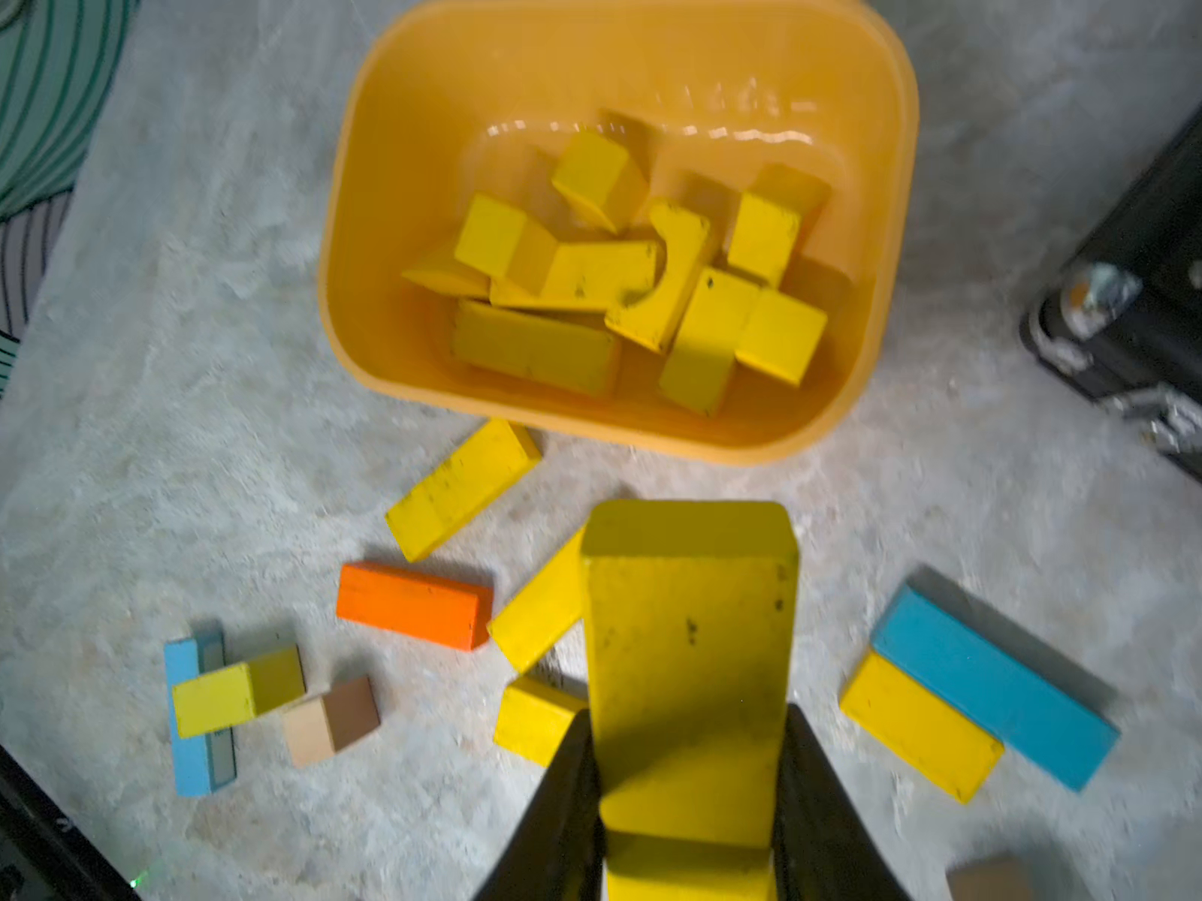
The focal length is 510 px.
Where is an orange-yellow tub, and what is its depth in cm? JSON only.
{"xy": [729, 85], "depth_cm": 23.4}
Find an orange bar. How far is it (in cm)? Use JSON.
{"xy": [418, 605], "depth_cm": 26.4}
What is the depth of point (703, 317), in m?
0.227
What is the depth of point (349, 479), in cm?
28.9
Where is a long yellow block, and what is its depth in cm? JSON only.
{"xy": [498, 455], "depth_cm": 25.8}
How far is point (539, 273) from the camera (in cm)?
24.5
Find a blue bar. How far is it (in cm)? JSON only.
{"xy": [929, 646], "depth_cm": 21.1}
